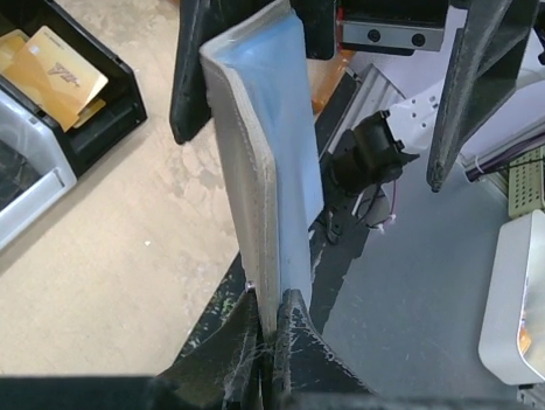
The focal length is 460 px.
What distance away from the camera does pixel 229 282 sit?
0.563m

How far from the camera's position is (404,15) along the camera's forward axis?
0.201m

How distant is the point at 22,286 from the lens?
1.463 ft

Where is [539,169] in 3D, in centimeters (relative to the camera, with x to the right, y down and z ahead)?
(56.7, -7.5, 92.7)

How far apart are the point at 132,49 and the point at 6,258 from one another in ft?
1.052

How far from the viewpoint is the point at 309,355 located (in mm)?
91

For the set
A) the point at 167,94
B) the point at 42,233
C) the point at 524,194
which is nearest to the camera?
the point at 42,233

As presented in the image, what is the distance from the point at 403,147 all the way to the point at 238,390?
54.8cm

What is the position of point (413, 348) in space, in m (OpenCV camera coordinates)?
(0.212, 0.215, 0.660)

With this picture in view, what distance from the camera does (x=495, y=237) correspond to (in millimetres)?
888

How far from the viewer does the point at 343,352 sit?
595 mm

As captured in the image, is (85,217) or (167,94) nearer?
(85,217)

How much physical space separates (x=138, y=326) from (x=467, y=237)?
626mm

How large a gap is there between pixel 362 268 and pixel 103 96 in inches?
16.45

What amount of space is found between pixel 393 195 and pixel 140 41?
17.98 inches

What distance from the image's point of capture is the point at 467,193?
89.8cm

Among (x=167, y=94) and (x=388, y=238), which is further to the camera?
(x=388, y=238)

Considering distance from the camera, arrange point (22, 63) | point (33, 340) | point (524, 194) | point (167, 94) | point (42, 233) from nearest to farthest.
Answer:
1. point (33, 340)
2. point (42, 233)
3. point (22, 63)
4. point (167, 94)
5. point (524, 194)

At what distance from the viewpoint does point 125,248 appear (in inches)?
20.17

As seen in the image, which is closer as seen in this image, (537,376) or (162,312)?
(162,312)

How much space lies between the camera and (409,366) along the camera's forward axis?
0.642 metres

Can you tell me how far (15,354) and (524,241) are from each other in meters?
0.804

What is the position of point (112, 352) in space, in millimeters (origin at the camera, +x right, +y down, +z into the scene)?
(-161, 149, 462)
